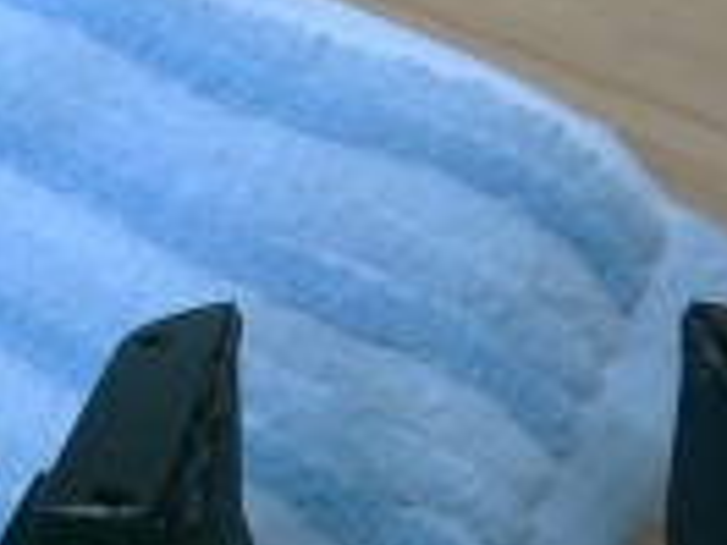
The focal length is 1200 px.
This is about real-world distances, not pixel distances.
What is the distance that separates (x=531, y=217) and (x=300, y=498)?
3.6 centimetres

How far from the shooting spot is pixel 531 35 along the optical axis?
164 mm

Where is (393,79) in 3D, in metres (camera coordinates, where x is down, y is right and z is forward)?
(-0.021, 0.003, 0.130)

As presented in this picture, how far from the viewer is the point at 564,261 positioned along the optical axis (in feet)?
0.387

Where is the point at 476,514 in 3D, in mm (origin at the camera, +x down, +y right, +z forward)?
(22, 10, 107)

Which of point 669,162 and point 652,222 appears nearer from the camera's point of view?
point 652,222

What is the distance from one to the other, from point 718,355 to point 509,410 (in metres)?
0.026

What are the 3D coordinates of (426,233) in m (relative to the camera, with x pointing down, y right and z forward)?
(-0.004, 0.006, 0.120)

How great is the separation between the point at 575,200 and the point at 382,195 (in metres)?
0.019

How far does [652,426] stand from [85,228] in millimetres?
62

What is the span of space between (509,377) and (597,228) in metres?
0.019

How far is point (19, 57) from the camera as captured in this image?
139 millimetres

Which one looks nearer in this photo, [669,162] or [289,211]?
[289,211]

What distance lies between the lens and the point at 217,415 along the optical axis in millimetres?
85

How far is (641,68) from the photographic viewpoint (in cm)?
16.0

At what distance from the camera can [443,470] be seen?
10.9 cm

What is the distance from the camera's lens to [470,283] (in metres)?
0.116

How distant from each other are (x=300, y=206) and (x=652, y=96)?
0.188 ft

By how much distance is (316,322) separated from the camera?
0.118 meters

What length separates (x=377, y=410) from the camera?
11.2 cm
